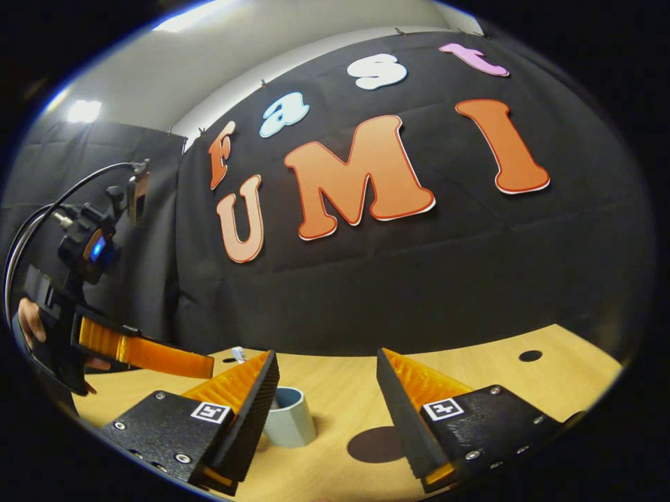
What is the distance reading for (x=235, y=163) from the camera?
76.5 cm

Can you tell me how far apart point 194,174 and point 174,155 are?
10.33 inches

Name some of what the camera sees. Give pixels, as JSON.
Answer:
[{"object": "dark coaster", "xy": [377, 444]}]

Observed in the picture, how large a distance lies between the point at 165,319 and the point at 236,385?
104.5 centimetres

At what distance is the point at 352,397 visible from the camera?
315 mm

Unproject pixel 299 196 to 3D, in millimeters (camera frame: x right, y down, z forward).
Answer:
(-100, -175, 605)

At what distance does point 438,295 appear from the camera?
0.448 meters

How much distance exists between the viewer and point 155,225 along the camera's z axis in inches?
32.84

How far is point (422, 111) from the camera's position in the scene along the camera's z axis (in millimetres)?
415

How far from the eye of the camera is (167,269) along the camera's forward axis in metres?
0.842

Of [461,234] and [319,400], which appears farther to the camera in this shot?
[461,234]

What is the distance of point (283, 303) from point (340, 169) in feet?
1.564

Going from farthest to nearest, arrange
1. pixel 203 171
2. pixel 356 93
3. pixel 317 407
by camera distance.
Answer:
pixel 203 171 > pixel 356 93 > pixel 317 407

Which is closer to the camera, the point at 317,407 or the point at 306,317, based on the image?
the point at 317,407

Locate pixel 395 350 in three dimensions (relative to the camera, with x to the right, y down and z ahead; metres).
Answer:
(0.156, 0.284, 0.500)

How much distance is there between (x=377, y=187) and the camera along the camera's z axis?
0.488 metres

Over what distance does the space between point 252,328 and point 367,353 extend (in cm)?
45.5

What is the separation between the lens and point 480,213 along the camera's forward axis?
0.389 m
